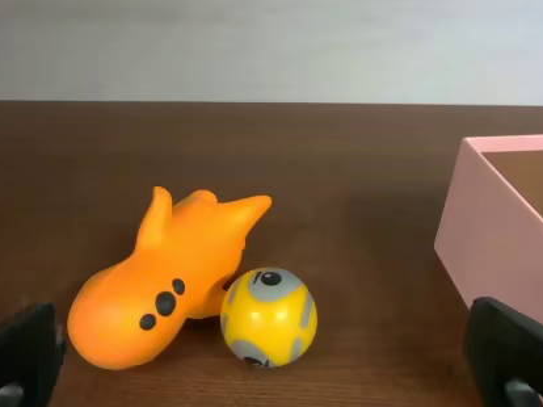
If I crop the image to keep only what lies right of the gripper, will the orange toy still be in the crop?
no

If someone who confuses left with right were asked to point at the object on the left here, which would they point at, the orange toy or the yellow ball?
the yellow ball

